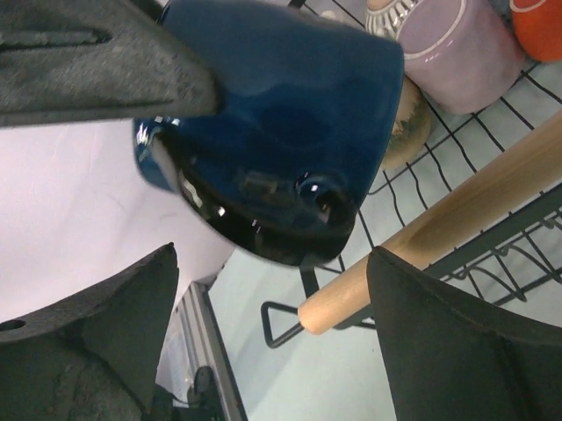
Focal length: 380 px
Were the two exactly the same model, which would appear tinier in this gripper's view, the mauve cup at pixel column 454, row 45 or the navy cup at pixel column 287, row 123? the mauve cup
In image pixel coordinates, with x growing rightward, does the mauve cup at pixel column 454, row 45 have a larger x value than the navy cup at pixel column 287, row 123? yes
Suppose a light puff of air blows the mauve cup at pixel column 454, row 45 slightly toward the camera's right. Do the mauve cup at pixel column 454, row 45 and the navy cup at pixel column 287, row 123 end up further apart or closer together? further apart
If a function returns true when its first argument is nearer the camera, does `check(the navy cup at pixel column 287, row 123, the mauve cup at pixel column 454, row 45)` return true? yes
